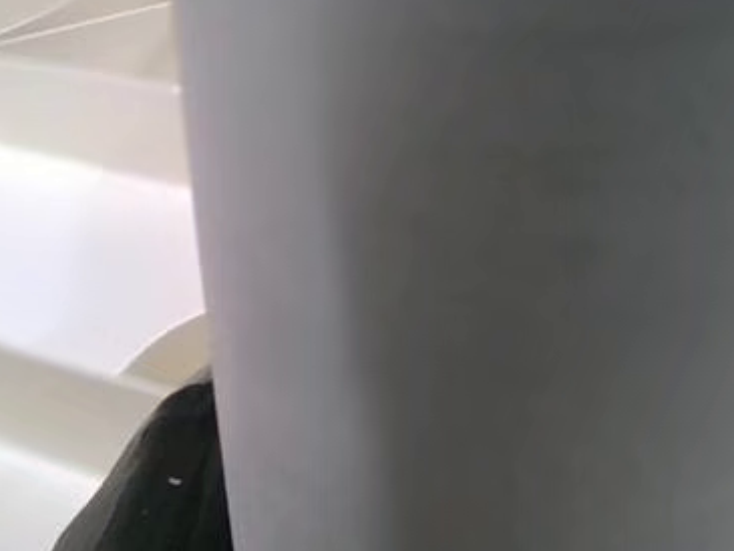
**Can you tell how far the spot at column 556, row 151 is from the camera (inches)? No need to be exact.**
2 in

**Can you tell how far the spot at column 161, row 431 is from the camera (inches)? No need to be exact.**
3 in

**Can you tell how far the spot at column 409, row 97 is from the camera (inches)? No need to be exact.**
2 in

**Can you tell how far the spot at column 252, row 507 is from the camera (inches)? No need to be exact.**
2 in

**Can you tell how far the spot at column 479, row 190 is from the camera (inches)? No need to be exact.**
2 in

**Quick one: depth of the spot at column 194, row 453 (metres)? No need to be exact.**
0.06 m

